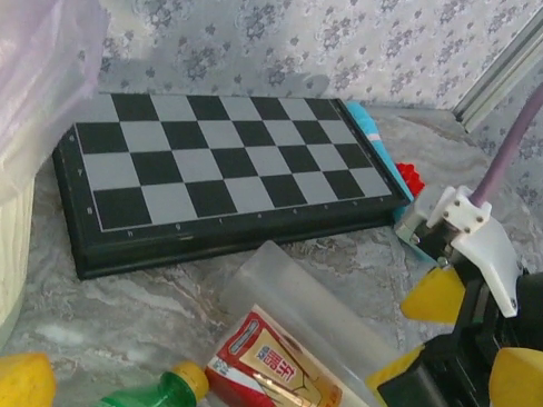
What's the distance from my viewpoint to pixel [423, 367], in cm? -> About 23.2 cm.
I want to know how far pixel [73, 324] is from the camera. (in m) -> 0.321 m from the camera.
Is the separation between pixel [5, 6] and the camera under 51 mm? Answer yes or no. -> no
